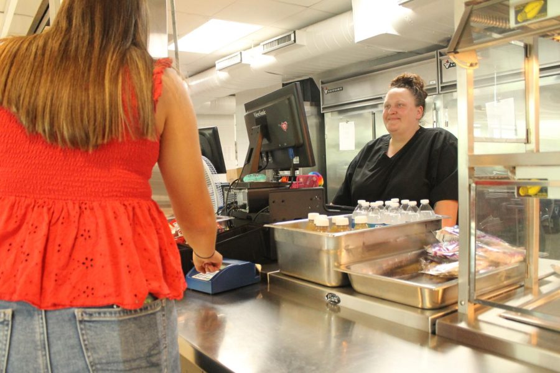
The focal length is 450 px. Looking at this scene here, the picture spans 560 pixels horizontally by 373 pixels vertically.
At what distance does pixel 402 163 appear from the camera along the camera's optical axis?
8.12 feet

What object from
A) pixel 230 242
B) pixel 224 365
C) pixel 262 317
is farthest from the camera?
pixel 230 242

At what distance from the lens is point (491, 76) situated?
44.2 inches

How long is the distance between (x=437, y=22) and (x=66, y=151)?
10.5ft

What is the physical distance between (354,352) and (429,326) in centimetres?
20

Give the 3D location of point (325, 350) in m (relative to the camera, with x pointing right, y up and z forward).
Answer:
(0.09, -0.34, 0.93)

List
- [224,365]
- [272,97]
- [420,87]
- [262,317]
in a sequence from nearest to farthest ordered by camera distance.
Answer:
1. [224,365]
2. [262,317]
3. [272,97]
4. [420,87]

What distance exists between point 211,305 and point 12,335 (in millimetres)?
636

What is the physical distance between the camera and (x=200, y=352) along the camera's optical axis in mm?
974

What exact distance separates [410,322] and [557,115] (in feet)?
8.48

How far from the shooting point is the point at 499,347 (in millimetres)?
889

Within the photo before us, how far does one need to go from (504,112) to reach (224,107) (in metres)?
8.46

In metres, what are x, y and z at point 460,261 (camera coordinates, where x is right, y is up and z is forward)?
(0.42, -0.17, 1.04)

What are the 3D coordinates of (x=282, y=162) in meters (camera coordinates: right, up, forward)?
(0.01, 0.12, 2.20)

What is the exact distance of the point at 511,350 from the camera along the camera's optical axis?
869 mm

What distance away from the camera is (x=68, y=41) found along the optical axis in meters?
0.77

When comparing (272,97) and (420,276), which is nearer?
(420,276)

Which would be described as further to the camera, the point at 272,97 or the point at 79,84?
the point at 272,97

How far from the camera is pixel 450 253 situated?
1330 millimetres

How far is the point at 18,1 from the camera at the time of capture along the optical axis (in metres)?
2.75

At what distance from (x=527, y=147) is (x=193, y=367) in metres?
1.05

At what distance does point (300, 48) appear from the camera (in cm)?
462

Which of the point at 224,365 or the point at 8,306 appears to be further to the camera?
the point at 224,365
